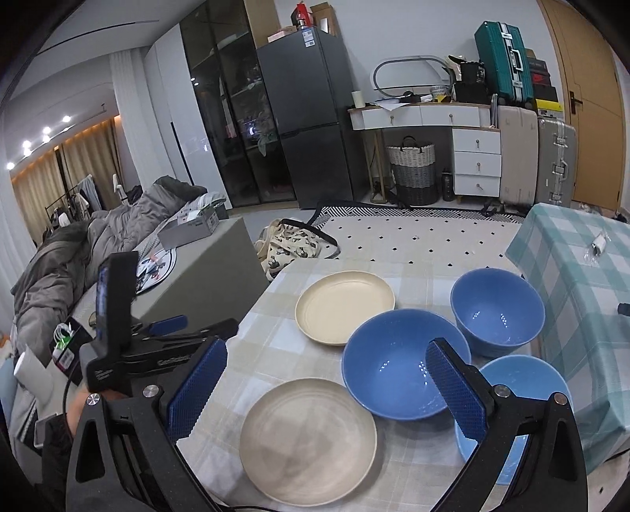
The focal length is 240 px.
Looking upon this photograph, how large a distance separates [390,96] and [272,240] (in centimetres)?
144.8

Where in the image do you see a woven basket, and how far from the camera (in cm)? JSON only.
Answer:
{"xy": [414, 173], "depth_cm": 148.3}

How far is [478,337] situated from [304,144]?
67.50 inches

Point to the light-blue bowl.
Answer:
[520,384]

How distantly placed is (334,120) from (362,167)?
48.4 centimetres

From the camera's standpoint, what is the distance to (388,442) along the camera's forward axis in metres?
0.267

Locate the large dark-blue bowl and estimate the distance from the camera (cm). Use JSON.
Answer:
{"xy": [406, 362], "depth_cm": 33.8}

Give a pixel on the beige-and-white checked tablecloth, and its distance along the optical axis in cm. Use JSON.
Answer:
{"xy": [276, 339], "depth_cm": 46.8}

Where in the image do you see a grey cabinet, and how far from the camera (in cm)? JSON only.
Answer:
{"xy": [213, 272], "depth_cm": 59.6}

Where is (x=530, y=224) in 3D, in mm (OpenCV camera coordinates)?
(591, -140, 502)

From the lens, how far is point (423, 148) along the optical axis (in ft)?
4.408

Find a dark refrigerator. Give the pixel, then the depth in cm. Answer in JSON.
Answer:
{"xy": [311, 118], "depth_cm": 143.6}

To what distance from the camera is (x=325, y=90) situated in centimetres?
126.3

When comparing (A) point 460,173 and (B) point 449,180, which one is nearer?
(A) point 460,173

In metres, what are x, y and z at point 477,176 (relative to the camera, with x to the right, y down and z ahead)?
(1.018, -0.645, 1.300)

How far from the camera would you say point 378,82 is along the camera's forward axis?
1.437 metres

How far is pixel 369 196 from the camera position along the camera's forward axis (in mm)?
1897

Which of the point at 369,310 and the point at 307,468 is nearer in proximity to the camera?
the point at 307,468

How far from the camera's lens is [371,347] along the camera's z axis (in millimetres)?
341

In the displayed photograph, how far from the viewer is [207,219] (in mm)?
629

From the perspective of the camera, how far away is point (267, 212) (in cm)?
216.2

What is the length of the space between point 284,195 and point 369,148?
0.832 metres

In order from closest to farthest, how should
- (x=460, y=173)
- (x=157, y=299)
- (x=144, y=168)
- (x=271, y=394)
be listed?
(x=271, y=394) < (x=157, y=299) < (x=460, y=173) < (x=144, y=168)
